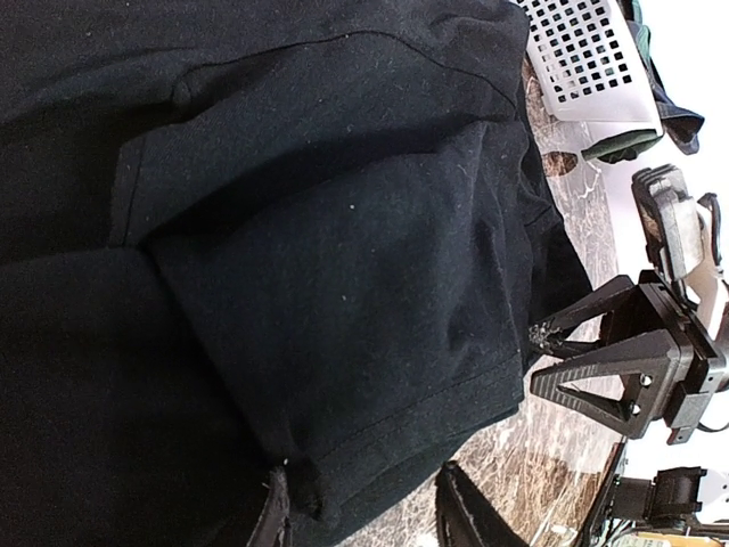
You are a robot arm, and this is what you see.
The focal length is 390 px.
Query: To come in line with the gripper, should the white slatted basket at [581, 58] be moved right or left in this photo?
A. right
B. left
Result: B
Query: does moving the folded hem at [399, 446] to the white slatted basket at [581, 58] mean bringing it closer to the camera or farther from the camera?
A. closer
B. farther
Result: B
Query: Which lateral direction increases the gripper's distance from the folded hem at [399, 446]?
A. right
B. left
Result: B
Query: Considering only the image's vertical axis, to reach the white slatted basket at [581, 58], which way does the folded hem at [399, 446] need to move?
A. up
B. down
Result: A
